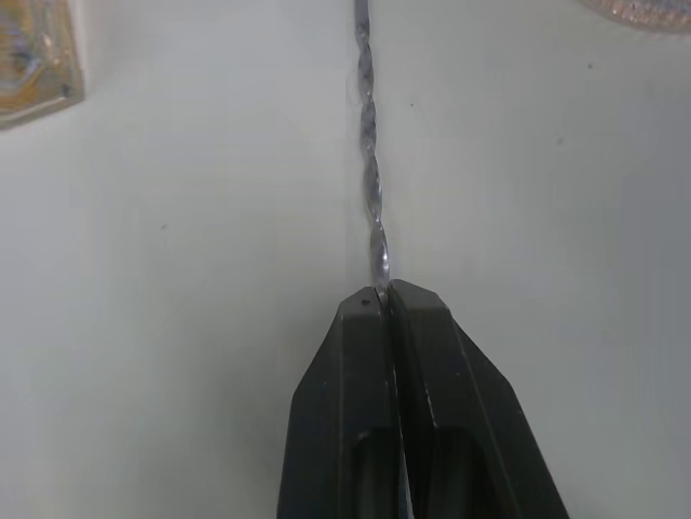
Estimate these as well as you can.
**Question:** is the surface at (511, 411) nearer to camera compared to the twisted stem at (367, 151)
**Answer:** Yep.

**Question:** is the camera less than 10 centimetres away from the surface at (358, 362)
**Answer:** Yep.

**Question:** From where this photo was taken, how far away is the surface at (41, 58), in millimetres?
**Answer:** Somewhere near 128 millimetres.

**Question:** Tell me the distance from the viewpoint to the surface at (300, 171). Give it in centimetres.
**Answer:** Approximately 12 centimetres.

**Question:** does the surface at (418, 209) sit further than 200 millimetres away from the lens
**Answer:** Nope.

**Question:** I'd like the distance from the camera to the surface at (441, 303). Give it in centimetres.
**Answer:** 8 centimetres from the camera.

